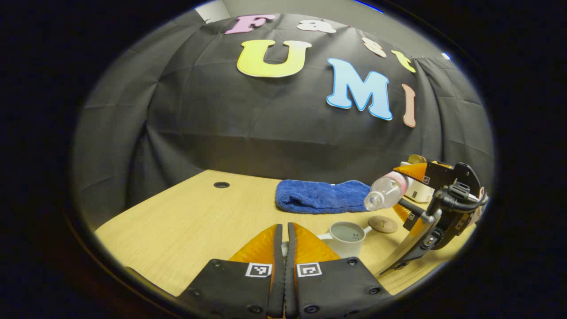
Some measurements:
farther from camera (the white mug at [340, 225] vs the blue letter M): blue letter M
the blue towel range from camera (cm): 37
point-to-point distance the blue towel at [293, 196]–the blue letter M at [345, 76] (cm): 66
